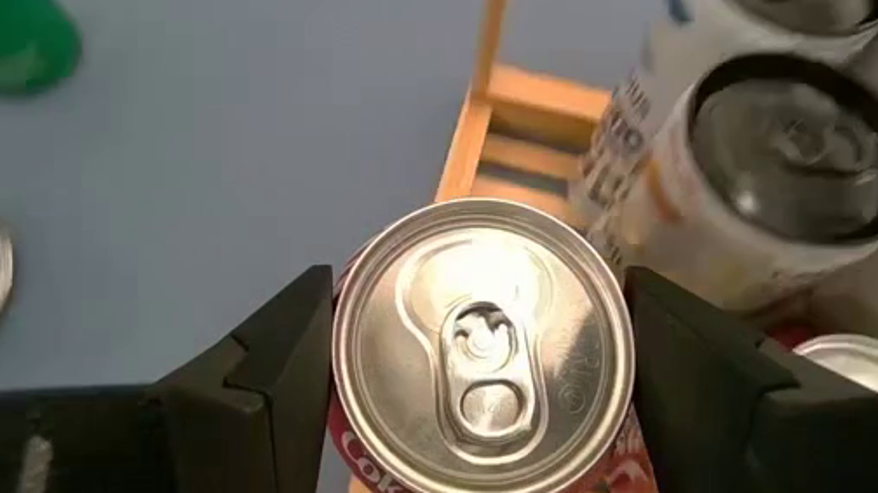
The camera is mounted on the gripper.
Please find the distance between the red cola can seen at (479, 352) and the gripper's fingertips. 1.4 cm
